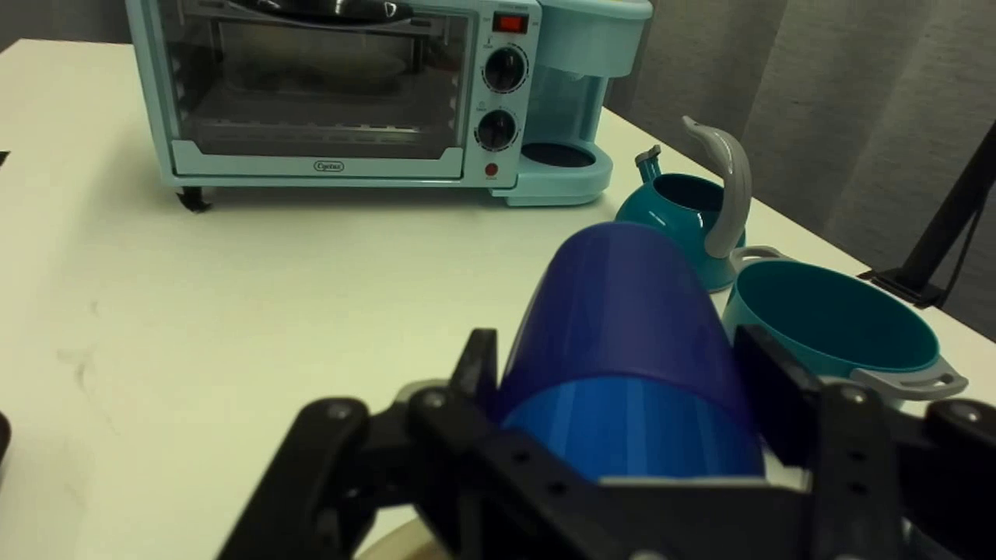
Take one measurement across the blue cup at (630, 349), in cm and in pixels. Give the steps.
True span ≈ 5.7 cm
Edges: (511, 350), (729, 349)
Apparent span = √((729 − 511)² + (350 − 349)²) = 218 px
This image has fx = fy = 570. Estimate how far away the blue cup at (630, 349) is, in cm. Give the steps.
Depth = focal length × true span ÷ apparent span = 570 × 5.7 ÷ 218 = 14.9 cm
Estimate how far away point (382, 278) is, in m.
0.436
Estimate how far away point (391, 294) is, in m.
0.420
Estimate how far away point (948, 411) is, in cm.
11.4
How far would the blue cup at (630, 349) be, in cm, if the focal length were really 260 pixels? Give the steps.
Depth = focal length × true span ÷ apparent span = 260 × 5.7 ÷ 218 = 6.8 cm
